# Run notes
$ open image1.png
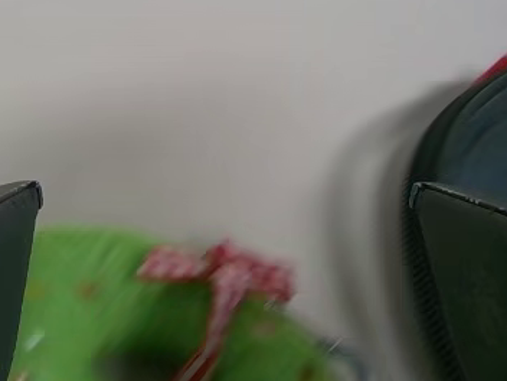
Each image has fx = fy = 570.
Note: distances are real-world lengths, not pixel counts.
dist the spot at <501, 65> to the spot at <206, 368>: 5.5 in
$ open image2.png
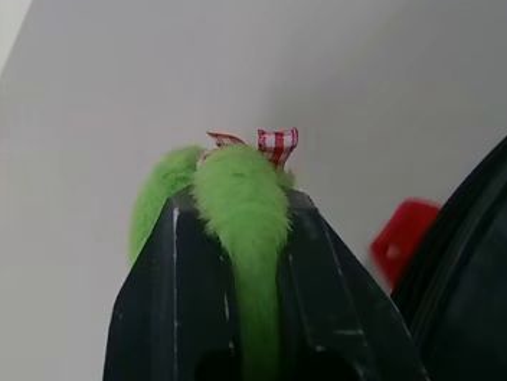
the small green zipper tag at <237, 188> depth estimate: 3.1 in
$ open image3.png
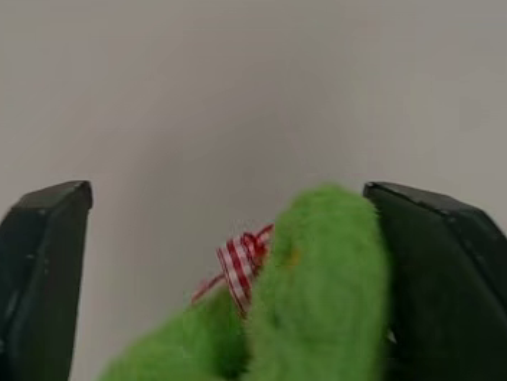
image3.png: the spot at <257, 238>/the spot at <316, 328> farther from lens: The spot at <257, 238>
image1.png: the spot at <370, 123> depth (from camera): 7.0 in
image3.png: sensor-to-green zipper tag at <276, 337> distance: 3.2 in
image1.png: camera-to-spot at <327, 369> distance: 5.2 in
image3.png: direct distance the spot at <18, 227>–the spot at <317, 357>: 1.7 in
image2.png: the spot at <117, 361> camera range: 2.4 in
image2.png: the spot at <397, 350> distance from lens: 2.5 in
